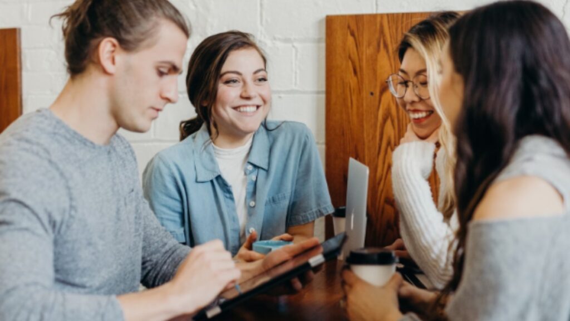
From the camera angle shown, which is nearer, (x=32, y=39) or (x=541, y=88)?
(x=541, y=88)

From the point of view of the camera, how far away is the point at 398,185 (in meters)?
1.41

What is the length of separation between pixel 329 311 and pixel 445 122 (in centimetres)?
59

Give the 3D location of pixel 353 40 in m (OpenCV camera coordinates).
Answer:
(0.22, -0.38, 1.98)

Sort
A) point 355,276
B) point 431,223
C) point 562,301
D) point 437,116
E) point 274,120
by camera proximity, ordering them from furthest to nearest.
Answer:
1. point 274,120
2. point 437,116
3. point 431,223
4. point 355,276
5. point 562,301

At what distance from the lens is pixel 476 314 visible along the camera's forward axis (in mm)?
738

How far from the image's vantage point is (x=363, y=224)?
4.20 ft

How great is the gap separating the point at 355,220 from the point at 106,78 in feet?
1.84

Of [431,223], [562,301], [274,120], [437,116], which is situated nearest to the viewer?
[562,301]

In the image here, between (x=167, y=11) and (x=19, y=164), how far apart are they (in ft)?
1.24

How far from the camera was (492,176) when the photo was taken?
81 cm

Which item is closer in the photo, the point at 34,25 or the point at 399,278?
the point at 399,278

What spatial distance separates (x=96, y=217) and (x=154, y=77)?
0.85 feet

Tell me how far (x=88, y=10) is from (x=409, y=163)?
0.76 meters

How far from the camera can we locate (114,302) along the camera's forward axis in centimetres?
89

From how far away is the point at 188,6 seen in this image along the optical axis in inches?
82.9

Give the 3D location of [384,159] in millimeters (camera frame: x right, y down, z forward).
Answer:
(321, -3, 2018)

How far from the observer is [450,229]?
132 centimetres

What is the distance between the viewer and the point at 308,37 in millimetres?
2023

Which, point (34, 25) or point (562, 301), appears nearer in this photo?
point (562, 301)

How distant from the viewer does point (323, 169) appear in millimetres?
2037

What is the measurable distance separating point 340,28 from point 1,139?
1241 mm

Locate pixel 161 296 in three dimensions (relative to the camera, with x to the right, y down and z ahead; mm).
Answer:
(-185, 203, 936)
